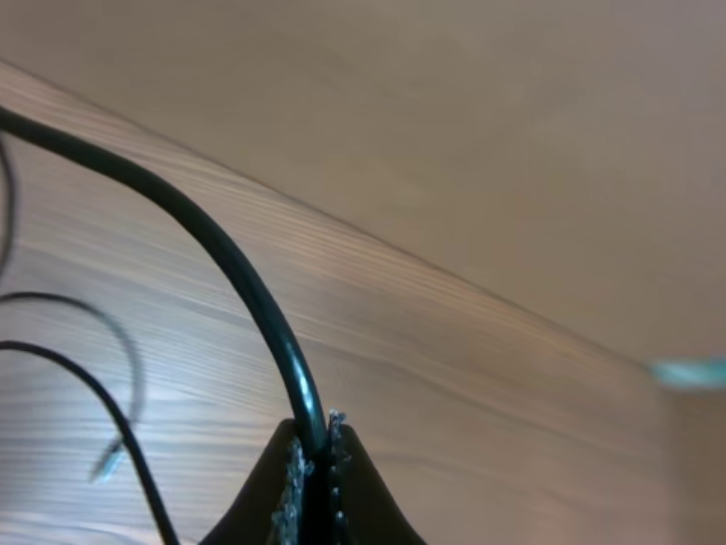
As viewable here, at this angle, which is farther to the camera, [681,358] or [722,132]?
[681,358]

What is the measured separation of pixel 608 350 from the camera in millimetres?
911

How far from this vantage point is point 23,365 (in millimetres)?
390

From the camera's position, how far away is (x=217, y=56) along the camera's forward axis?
41.4 centimetres

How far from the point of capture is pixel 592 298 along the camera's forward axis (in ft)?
2.414

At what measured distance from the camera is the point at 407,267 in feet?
2.222

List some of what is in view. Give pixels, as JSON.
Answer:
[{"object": "long cable", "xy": [201, 241]}]

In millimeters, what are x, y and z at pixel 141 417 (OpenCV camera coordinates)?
(-203, 133, 434)

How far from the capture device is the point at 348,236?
24.88 inches

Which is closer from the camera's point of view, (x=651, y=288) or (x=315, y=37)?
(x=315, y=37)

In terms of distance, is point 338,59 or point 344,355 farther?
point 344,355

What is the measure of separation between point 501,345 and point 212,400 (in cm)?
44.5

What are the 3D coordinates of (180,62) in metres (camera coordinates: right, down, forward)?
(-0.162, -0.186, 0.424)

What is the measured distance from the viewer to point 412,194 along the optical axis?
0.561 m

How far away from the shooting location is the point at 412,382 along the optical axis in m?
0.630

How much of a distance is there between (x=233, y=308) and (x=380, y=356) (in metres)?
0.197

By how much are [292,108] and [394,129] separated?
98 millimetres

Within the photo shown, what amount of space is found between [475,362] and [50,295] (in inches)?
21.02
